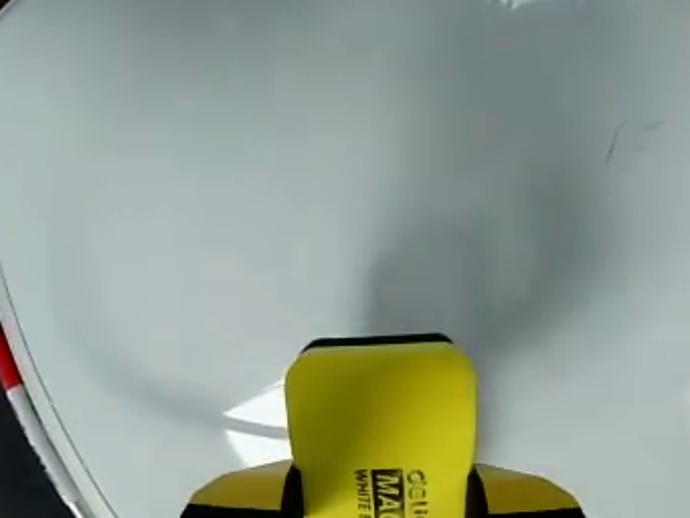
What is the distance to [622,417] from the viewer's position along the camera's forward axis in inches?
6.50

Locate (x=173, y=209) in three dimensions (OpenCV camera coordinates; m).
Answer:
(-0.082, -0.024, 0.190)

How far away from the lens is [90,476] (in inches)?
7.64

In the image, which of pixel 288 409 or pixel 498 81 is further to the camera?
pixel 498 81

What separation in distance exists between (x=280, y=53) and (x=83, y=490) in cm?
26.7

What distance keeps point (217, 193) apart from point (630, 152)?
19.7 centimetres

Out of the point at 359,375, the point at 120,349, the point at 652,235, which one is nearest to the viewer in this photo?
the point at 359,375

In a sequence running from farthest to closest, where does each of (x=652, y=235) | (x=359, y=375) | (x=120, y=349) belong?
1. (x=120, y=349)
2. (x=652, y=235)
3. (x=359, y=375)

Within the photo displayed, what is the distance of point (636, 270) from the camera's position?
6.56 inches

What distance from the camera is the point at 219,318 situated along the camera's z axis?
0.187 m

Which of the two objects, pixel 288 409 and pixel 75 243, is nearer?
pixel 288 409

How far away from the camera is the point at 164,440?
0.619 feet

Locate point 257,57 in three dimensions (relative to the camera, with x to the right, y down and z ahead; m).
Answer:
(-0.044, -0.098, 0.188)

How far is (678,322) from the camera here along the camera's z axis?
0.535ft

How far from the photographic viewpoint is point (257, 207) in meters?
0.186

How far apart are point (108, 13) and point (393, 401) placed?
26.5cm

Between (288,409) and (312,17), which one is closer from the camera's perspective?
(288,409)

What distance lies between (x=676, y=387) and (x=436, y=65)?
20.1 centimetres

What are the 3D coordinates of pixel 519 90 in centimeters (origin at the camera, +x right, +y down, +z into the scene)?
(7.8, -8.0, 17.5)

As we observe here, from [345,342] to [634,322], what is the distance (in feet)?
0.487

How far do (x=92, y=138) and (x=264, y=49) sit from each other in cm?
10.5

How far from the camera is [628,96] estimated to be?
0.168 m

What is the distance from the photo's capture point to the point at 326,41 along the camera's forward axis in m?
0.185
